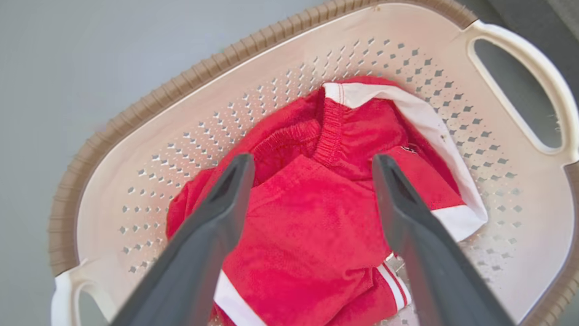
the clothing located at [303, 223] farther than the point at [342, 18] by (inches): 1.5
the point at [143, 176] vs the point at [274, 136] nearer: point at [143, 176]
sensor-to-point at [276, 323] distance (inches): 8.7
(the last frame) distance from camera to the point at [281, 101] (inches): 10.0
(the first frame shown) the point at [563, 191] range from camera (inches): 7.3
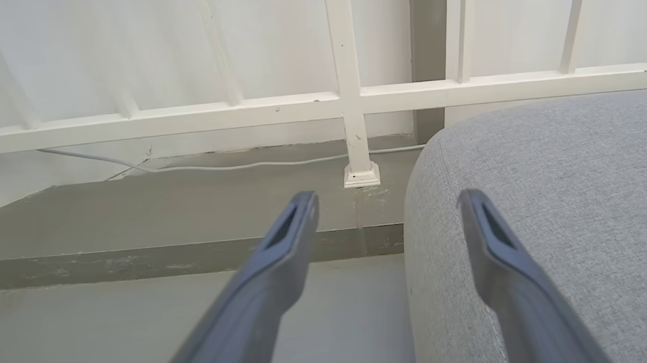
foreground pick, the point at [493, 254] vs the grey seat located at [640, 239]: point at [493, 254]
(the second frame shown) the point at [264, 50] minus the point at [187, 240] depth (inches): 6.9
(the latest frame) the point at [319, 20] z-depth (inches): 31.1
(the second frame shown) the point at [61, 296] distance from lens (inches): 28.2
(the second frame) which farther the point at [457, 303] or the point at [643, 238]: point at [457, 303]
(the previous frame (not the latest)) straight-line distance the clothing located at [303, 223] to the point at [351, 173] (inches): 2.3
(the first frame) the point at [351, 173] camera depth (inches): 9.6
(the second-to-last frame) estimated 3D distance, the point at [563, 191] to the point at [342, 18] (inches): 7.3
